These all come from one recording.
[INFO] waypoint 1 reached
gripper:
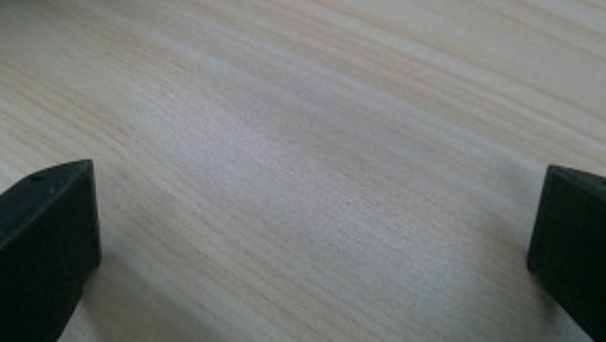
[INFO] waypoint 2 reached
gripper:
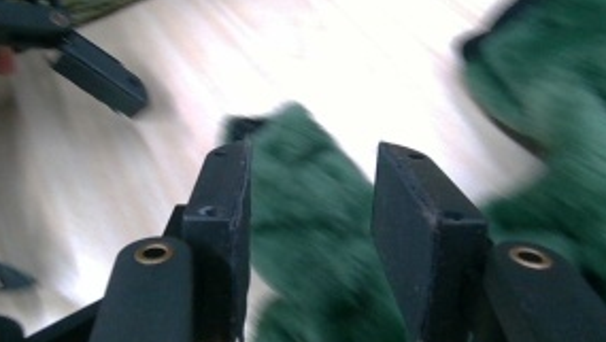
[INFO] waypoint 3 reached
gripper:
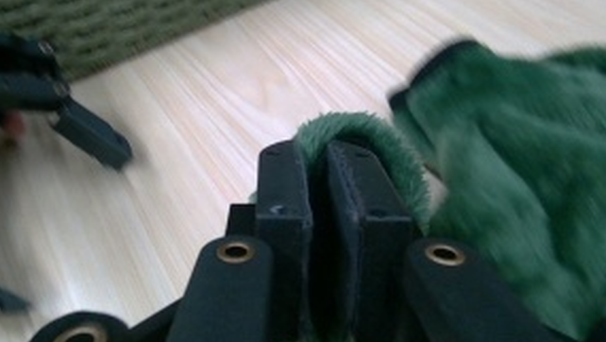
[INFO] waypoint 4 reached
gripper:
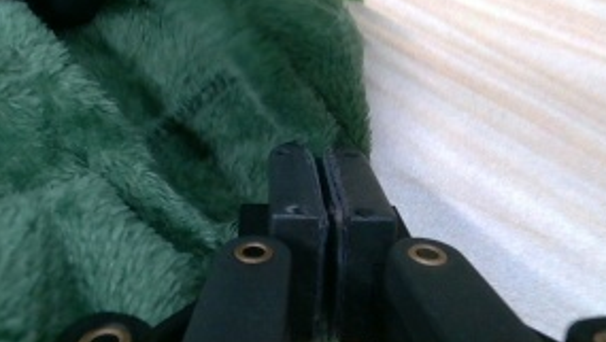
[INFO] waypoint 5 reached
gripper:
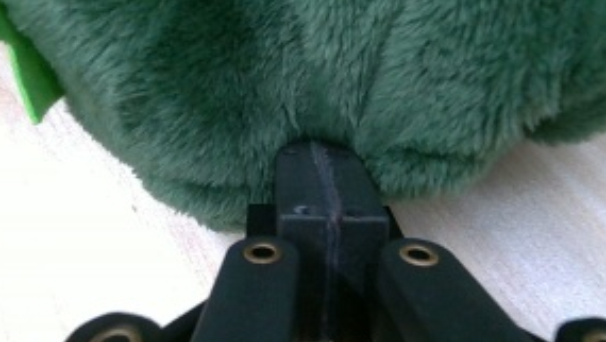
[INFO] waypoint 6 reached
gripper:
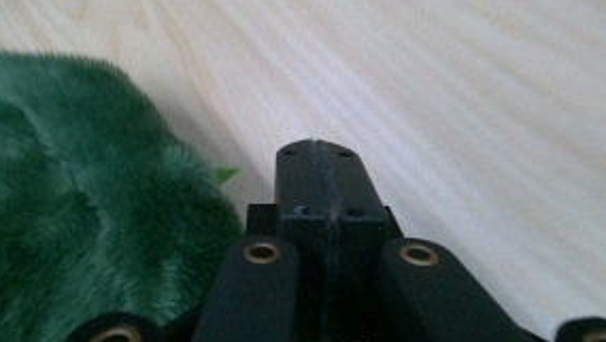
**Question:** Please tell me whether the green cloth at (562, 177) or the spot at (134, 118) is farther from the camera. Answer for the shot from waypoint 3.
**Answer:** The spot at (134, 118).

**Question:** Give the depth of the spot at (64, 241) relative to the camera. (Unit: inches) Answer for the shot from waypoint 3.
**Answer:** 8.5 inches.

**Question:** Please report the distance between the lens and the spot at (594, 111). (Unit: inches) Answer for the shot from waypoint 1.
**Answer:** 4.8 inches.

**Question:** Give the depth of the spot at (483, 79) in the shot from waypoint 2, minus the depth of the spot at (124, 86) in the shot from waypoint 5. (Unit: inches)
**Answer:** 4.7 inches.

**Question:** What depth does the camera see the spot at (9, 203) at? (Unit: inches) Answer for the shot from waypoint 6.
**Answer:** 4.8 inches.

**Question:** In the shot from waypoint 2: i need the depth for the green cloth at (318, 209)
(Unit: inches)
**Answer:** 6.0 inches.

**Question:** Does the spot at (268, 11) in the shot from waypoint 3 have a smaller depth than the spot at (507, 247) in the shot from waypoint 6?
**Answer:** No.

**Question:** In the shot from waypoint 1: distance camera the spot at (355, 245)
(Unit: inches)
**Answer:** 4.0 inches.

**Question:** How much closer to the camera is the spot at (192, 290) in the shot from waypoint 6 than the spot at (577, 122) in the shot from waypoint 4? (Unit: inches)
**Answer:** 1.6 inches.

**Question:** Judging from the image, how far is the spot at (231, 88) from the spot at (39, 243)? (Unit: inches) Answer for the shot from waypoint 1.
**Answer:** 2.6 inches.

